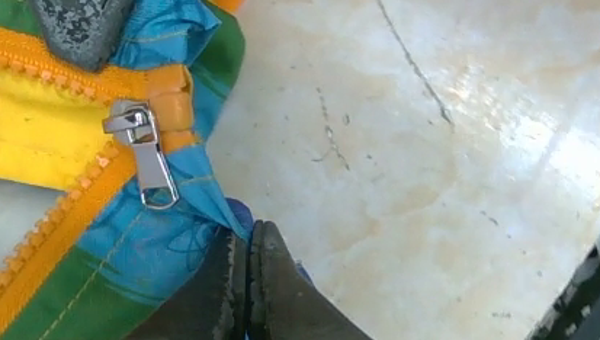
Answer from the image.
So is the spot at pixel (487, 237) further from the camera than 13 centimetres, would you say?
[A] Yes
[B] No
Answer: A
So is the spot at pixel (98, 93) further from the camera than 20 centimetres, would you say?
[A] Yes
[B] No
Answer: B
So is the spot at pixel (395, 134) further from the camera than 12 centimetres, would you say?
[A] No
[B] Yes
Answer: B
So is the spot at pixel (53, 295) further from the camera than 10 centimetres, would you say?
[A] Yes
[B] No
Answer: A
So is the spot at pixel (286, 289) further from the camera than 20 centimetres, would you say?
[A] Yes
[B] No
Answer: B
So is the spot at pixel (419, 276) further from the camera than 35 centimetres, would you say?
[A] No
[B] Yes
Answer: A
